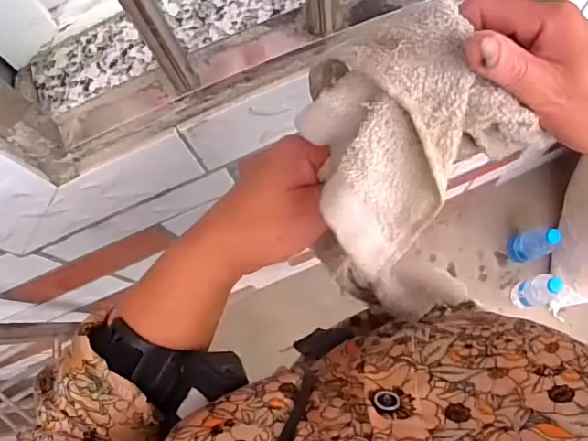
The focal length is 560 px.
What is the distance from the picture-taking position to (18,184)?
0.371 meters

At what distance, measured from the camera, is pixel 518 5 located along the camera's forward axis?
24.0 cm

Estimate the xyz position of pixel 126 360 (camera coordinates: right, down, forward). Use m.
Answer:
(-0.096, 0.081, 0.307)

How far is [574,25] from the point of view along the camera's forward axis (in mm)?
227

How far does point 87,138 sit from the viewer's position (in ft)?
1.283

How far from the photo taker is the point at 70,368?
31.7cm

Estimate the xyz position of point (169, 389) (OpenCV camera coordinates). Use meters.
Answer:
(-0.074, 0.101, 0.319)

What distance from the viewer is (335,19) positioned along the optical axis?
391mm

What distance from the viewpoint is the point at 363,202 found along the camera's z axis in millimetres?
265

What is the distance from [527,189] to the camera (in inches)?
52.96

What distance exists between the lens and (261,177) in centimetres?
30.4
